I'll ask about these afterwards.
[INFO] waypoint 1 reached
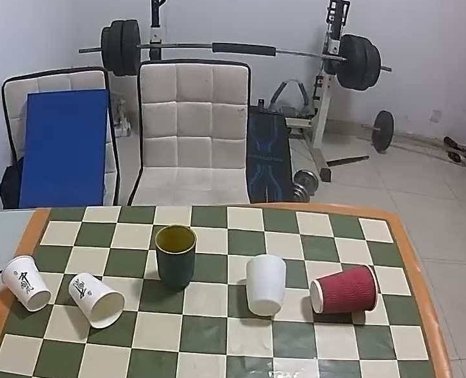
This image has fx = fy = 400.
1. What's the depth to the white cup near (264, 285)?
It's roughly 0.66 m from the lens.
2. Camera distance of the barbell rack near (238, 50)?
Roughly 2.08 m from the viewpoint.
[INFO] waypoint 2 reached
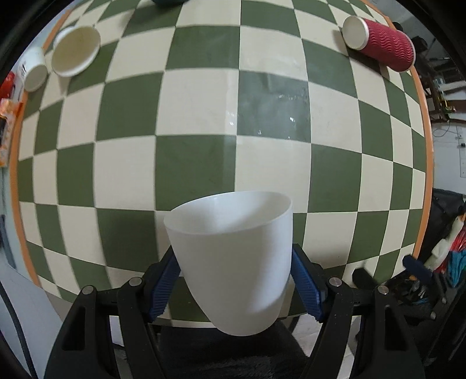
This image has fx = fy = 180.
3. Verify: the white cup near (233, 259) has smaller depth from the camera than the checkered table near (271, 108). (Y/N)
Y
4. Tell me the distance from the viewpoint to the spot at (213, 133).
Depth: 0.16 m.
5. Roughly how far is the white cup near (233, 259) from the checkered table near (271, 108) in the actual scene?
Approximately 0.15 m.
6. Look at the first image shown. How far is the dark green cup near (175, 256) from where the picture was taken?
Around 0.65 m.
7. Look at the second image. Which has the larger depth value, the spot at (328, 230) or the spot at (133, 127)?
Looks like the spot at (328, 230).
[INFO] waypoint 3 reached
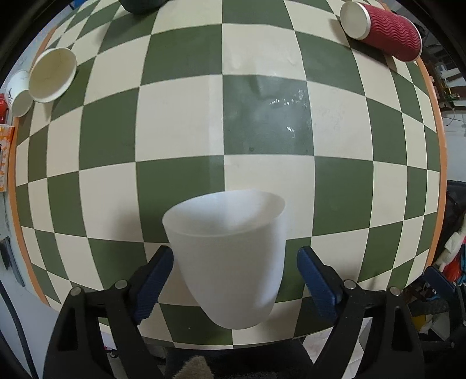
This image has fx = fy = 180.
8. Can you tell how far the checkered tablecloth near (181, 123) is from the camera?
That's 0.14 m.
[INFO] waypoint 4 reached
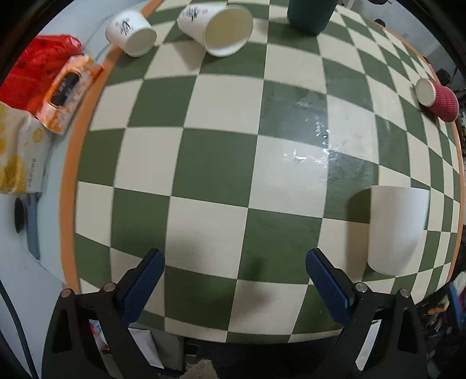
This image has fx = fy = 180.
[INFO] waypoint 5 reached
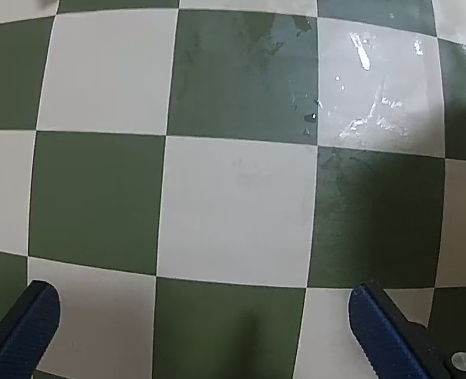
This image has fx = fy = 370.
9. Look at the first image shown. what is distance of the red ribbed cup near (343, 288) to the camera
Depth: 0.67 m.
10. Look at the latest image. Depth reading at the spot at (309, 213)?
It's roughly 0.19 m from the lens.
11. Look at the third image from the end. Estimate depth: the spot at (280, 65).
Around 0.13 m.
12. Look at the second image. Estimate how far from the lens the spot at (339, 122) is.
0.17 m.
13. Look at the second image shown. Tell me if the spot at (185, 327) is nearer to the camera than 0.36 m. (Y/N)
Y
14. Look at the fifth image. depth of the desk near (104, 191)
Approximately 0.19 m.
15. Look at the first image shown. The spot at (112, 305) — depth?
0.64 m, roughly.
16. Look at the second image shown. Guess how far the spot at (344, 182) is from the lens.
Estimated at 0.18 m.
